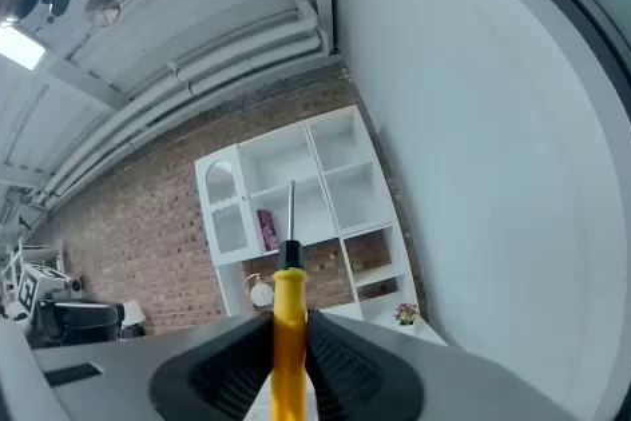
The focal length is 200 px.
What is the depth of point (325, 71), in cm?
143.8
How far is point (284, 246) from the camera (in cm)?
12.1
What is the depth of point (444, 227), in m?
0.791
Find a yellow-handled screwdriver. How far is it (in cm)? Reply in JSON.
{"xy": [289, 357], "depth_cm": 9.8}
